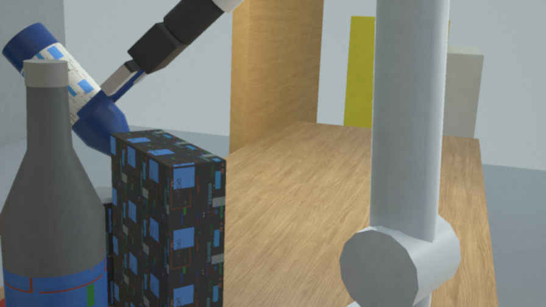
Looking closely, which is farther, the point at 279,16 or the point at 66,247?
the point at 279,16

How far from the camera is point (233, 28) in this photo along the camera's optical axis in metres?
1.464

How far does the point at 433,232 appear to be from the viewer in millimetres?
567

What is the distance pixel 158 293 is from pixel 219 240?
0.076 metres

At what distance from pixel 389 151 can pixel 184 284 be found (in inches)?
8.94

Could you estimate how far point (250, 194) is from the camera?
3.688 ft

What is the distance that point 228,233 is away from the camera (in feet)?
3.024

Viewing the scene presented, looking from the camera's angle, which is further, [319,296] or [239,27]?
[239,27]

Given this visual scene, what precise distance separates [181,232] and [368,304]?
0.642 feet

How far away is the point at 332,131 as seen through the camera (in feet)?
5.753

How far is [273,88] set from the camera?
5.596ft

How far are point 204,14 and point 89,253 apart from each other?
1.562 feet

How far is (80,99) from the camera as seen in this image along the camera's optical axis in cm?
87.8

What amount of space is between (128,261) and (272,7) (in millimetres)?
1128

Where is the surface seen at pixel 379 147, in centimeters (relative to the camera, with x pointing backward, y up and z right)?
(-55.4, 0.6, 10.1)

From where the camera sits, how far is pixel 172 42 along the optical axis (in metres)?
0.827

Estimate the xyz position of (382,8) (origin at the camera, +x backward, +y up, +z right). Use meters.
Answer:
(-0.532, 0.132, 0.099)

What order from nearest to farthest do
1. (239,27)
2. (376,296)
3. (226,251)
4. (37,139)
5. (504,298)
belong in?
(37,139) → (376,296) → (226,251) → (239,27) → (504,298)

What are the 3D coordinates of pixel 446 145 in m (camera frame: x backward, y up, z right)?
(-1.627, 0.023, 0.481)

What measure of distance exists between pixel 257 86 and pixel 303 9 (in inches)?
19.17

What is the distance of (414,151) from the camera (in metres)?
0.539

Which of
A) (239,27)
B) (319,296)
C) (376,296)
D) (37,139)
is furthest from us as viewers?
(239,27)
